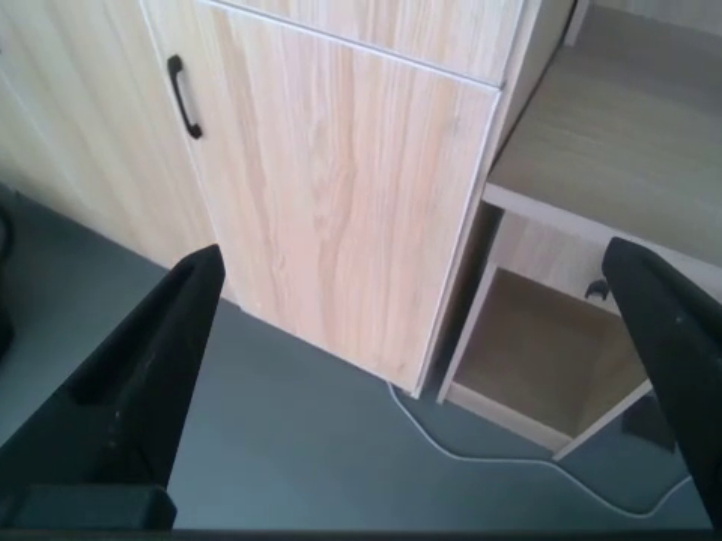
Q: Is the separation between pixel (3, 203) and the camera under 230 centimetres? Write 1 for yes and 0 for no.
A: 1
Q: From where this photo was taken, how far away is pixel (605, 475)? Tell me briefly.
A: Looks like 104.0 centimetres.
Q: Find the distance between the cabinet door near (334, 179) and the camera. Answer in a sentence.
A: The depth is 65.5 centimetres.
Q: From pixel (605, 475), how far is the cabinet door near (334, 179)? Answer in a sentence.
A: I get 88.5 centimetres.
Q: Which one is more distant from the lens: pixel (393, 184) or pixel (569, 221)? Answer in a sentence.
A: I'd go with pixel (393, 184).
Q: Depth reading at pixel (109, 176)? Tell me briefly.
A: About 98.6 centimetres.
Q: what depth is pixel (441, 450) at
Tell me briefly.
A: Roughly 106.4 centimetres from the viewpoint.
